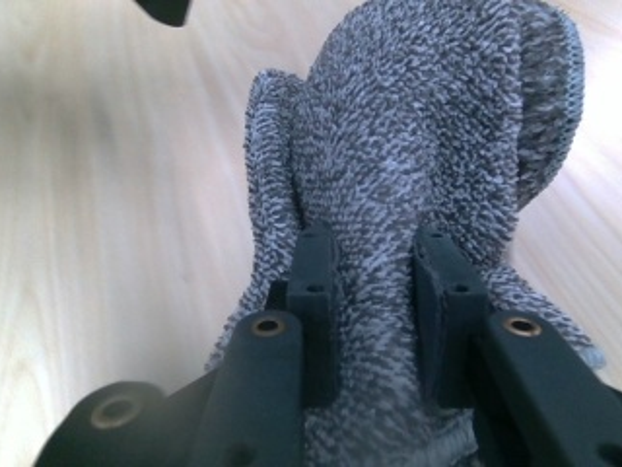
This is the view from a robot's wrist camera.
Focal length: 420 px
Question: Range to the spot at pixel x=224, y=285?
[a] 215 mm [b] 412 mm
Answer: [a]

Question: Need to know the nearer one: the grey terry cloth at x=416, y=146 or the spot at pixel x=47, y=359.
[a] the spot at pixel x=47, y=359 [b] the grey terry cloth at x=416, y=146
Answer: [b]

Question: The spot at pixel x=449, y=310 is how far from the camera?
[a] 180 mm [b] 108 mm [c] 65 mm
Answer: [c]

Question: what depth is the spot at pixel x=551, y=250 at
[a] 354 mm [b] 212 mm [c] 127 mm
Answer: [b]

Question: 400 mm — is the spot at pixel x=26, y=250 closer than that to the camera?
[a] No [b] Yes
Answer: [b]

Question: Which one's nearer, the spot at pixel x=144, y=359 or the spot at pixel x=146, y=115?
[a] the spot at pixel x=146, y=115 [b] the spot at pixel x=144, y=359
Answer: [b]

